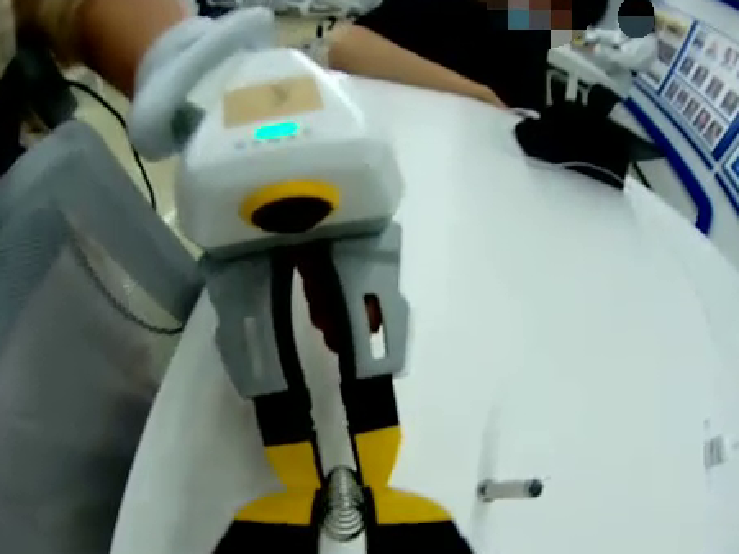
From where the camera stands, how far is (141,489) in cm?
15.4

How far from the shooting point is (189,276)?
0.237 metres

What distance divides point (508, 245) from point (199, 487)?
33.5cm

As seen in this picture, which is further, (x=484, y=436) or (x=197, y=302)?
(x=197, y=302)

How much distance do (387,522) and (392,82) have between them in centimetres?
58.8

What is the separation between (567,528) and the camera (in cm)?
17.9

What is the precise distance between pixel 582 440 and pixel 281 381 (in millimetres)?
250

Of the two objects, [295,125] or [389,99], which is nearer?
[295,125]

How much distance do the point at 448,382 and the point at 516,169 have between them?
320mm

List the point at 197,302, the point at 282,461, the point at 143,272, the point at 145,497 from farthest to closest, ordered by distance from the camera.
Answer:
the point at 197,302 > the point at 143,272 > the point at 145,497 > the point at 282,461

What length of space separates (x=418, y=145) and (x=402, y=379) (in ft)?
0.958

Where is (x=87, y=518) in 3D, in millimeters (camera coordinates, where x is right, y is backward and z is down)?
(-212, -144, 174)

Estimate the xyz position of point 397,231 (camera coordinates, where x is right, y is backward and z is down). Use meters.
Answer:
(0.012, -0.145, -0.019)

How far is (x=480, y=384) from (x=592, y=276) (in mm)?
211

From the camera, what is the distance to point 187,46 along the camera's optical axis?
7.5 centimetres

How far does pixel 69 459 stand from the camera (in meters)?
0.145

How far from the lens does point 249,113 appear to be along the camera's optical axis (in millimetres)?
77

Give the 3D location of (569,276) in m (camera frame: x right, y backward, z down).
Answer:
(0.211, -0.322, -0.007)

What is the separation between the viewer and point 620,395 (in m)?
0.253

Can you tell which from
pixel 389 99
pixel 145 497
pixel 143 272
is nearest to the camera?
pixel 145 497

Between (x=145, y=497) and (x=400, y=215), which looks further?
(x=400, y=215)

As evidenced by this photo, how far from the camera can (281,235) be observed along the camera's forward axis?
4.85 inches

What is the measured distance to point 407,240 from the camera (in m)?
0.305
